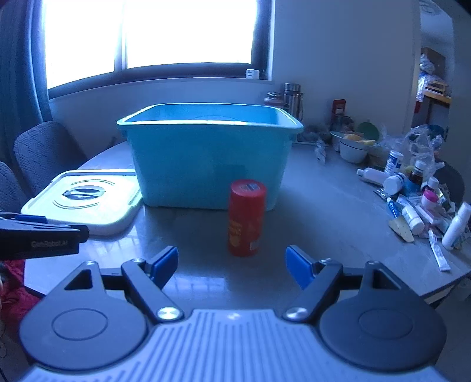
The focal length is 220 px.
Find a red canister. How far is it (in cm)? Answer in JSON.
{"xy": [247, 192], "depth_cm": 26.7}
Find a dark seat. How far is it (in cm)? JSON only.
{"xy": [46, 151], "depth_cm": 69.5}
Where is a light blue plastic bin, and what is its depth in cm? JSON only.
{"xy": [190, 150], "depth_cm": 33.1}
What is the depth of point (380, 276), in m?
0.072
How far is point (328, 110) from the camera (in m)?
0.847
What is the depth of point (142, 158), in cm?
34.4
